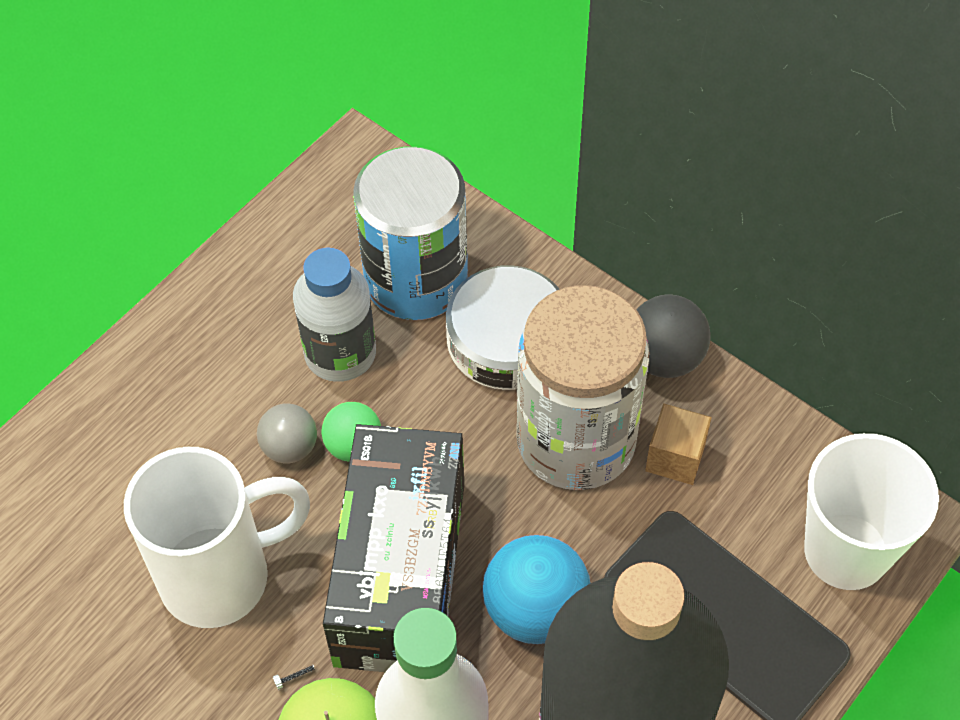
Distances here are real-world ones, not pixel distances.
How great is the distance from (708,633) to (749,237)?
0.91 m

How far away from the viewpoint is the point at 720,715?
39.38 inches

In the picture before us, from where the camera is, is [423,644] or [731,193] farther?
[731,193]

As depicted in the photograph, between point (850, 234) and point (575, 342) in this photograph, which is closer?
point (575, 342)

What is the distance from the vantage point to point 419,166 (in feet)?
3.55

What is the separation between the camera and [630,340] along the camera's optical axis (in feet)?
3.22

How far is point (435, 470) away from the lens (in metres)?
1.01

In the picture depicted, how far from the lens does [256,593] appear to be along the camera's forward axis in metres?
1.03

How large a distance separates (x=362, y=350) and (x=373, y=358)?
0.092 feet

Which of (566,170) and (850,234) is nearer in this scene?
(850,234)

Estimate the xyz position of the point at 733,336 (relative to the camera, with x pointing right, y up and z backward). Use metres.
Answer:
(0.275, 0.025, -1.768)

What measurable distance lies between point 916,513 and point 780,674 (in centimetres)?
13.0

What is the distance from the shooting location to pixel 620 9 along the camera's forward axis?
1.50 metres

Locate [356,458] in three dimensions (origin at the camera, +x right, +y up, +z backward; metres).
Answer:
(-0.077, -0.061, -1.012)

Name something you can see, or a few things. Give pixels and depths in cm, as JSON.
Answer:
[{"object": "phone", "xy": [750, 620], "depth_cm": 102.3}, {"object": "can", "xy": [412, 231], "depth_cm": 105.8}]

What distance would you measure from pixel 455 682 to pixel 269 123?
1.43 meters

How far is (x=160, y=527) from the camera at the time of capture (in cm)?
102.4

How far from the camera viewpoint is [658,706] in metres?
0.74
